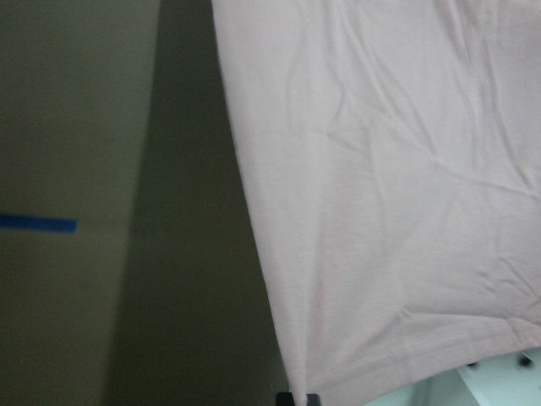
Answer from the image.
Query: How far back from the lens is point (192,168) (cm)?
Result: 32.2 centimetres.
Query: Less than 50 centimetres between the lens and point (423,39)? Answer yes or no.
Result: Yes.
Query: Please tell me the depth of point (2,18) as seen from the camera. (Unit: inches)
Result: 11.3 inches.
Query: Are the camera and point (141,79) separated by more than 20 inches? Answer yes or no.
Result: No.
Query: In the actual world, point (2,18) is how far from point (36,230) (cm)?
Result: 15.9 centimetres.
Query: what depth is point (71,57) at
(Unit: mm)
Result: 299 millimetres.
